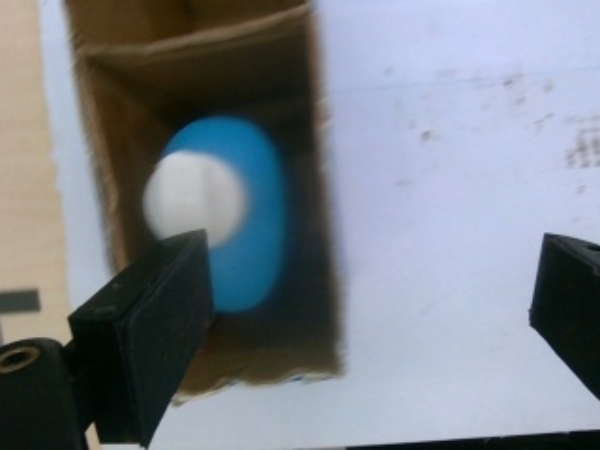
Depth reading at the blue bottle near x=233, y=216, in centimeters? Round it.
15 cm.
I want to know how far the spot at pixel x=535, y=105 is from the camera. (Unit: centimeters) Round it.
About 31 cm from the camera.
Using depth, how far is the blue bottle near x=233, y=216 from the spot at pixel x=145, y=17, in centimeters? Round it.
16 cm or so.
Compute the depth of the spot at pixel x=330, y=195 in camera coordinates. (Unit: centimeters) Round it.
Roughly 33 cm from the viewpoint.
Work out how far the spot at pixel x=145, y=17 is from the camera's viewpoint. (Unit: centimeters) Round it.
24 cm, roughly.
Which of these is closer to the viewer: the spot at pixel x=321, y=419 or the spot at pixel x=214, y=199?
The spot at pixel x=214, y=199 is the nearer one.
